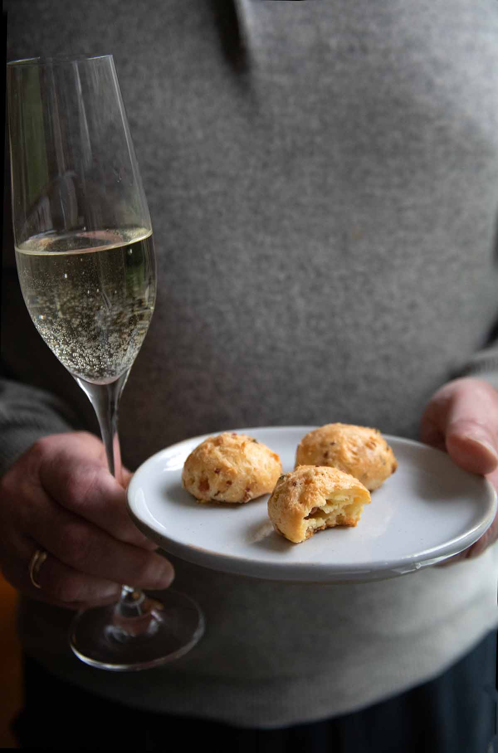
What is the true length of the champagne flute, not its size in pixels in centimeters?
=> about 23.4 cm
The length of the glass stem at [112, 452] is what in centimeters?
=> about 9.9 cm
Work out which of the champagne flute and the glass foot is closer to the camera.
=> the champagne flute
